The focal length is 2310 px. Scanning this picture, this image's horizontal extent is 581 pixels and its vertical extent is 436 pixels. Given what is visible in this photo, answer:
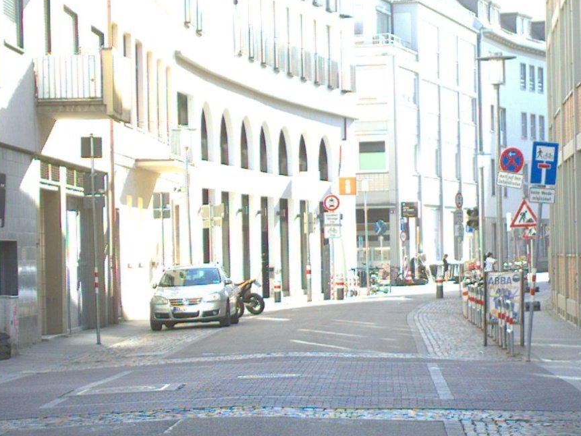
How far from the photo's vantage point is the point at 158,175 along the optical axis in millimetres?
60097

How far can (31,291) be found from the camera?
137 feet

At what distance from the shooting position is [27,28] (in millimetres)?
38161

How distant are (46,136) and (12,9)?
4.65 metres

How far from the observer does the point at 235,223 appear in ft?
221

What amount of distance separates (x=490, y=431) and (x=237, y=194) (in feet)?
195

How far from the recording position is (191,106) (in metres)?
70.1

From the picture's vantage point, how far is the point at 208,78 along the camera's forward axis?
73877 mm

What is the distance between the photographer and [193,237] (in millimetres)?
68524

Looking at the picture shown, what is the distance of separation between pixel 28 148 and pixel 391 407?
18.8 m

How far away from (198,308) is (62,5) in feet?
29.1

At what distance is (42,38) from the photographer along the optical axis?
42301 mm

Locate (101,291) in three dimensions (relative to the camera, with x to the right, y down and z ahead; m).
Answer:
(-4.27, 1.65, 52.31)

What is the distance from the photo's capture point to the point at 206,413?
73.8ft

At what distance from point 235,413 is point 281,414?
46 cm

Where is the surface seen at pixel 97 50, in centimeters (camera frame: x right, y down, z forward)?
(-413, -355, 4963)

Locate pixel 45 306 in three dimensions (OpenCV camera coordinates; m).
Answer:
(-4.47, 1.60, 42.23)
